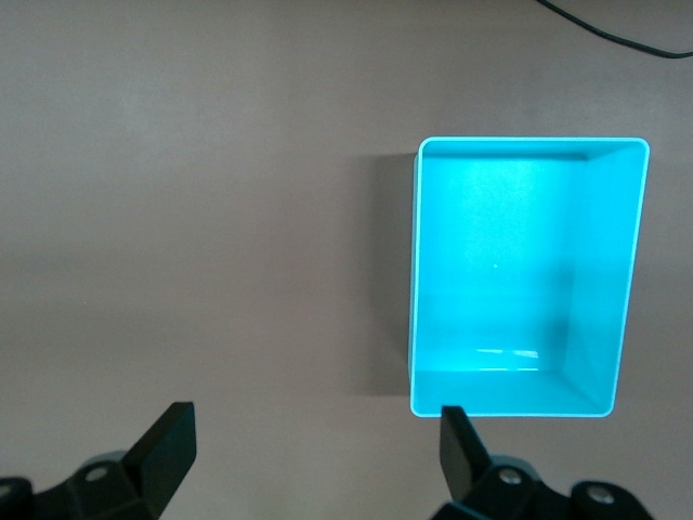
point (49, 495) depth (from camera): 4.1 inches
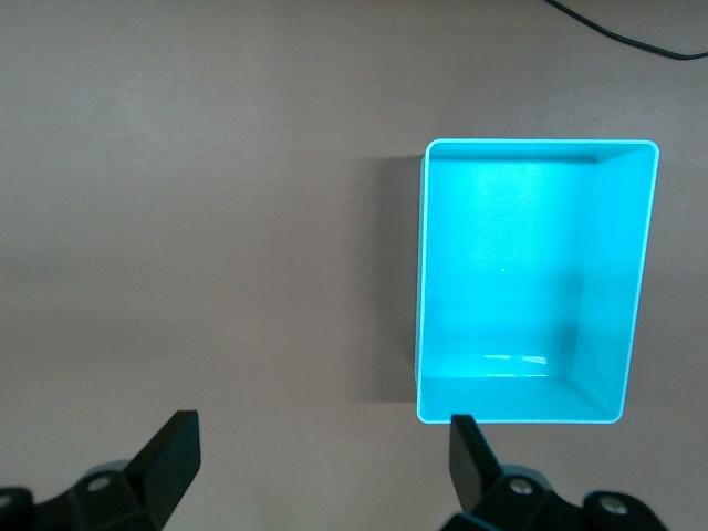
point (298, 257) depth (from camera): 22.2 inches
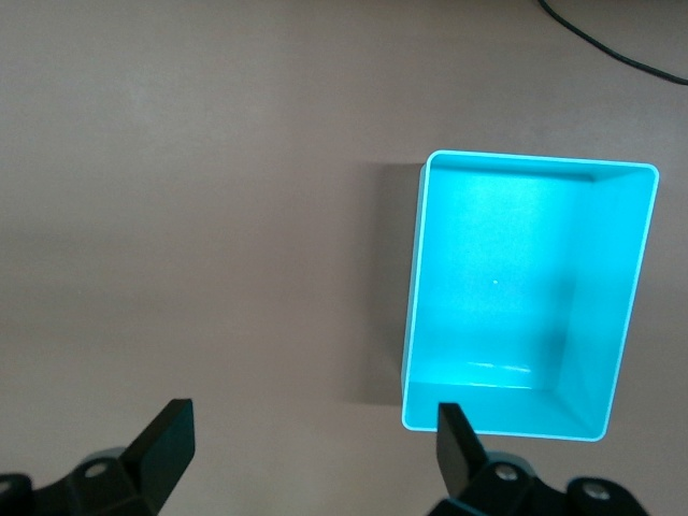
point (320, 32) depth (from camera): 19.6 inches
